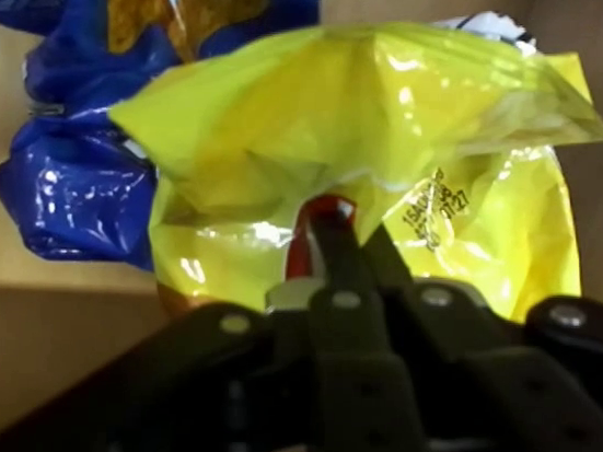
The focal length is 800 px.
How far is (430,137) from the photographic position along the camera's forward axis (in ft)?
0.50

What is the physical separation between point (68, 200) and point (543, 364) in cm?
14.0

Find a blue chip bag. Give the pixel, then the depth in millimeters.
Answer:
[90,41], 189 millimeters

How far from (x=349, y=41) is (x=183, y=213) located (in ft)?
0.17

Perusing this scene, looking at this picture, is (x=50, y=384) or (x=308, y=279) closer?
(x=308, y=279)

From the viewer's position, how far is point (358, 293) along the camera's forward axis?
13.4 centimetres

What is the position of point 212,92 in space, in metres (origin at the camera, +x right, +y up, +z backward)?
(-0.018, 0.027, -0.159)

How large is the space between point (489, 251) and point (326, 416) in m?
0.09

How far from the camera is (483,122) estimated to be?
0.16 metres

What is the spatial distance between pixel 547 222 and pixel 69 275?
6.71 inches

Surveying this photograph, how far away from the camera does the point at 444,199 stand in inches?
6.83

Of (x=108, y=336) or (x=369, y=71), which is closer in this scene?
(x=369, y=71)

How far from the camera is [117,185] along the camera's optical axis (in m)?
0.21

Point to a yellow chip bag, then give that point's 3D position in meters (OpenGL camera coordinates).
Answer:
(369, 101), at (0.012, 0.024, -0.152)

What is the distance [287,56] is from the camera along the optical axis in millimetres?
156

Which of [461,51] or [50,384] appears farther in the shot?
[50,384]

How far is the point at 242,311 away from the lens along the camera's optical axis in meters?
0.12

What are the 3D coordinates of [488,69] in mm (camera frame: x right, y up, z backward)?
(34, 29, -154)

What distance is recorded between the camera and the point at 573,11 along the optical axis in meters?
0.25
